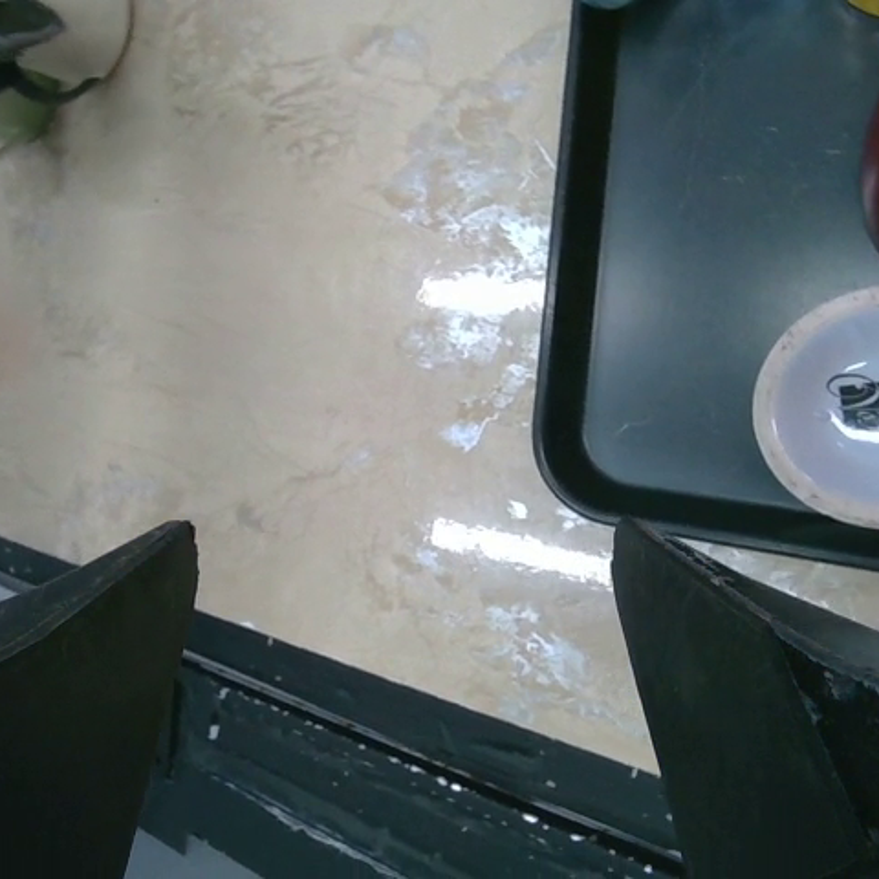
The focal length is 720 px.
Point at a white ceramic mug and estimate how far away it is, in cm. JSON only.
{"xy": [867, 389], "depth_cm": 19.9}
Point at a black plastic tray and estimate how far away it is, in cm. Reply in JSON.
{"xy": [709, 218], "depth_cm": 30.2}
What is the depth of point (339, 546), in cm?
41.4
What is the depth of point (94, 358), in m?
0.532
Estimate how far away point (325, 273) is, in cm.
41.3
